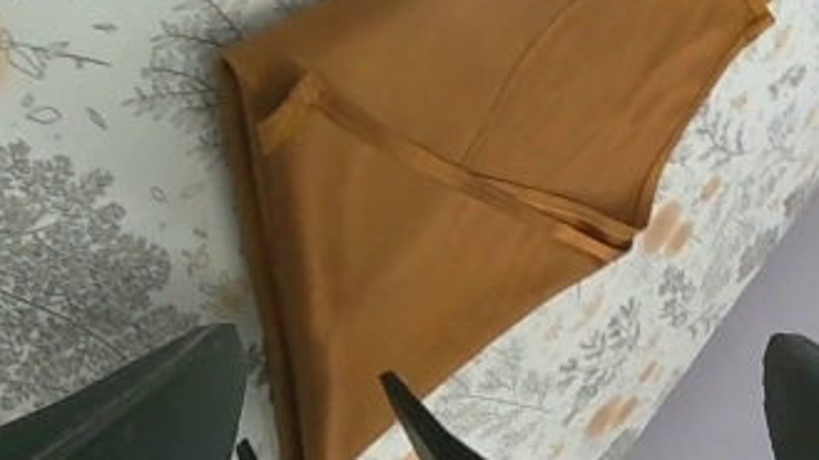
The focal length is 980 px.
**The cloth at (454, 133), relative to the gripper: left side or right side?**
left

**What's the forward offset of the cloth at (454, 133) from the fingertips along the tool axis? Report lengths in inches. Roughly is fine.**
8

